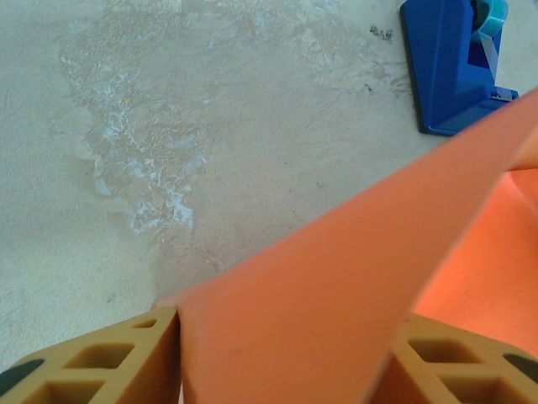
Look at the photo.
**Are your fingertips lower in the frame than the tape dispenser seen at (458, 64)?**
yes

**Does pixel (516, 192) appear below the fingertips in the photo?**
no

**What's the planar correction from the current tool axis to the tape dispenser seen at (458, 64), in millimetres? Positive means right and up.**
(172, 53)

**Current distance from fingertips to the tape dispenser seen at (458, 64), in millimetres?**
308

